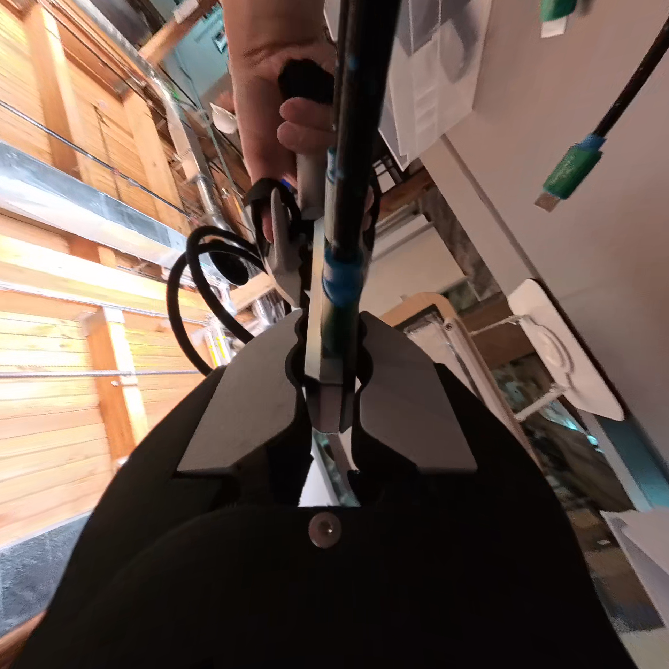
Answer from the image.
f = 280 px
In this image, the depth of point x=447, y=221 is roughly 340cm.
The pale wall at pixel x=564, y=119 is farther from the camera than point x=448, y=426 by 16cm.
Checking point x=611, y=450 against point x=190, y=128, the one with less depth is point x=611, y=450.
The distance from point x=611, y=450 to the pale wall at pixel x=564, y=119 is 50cm.
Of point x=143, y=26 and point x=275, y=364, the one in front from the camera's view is point x=275, y=364.
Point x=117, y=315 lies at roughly 252cm from the camera.
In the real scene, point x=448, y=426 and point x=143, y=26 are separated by 747cm, point to point.
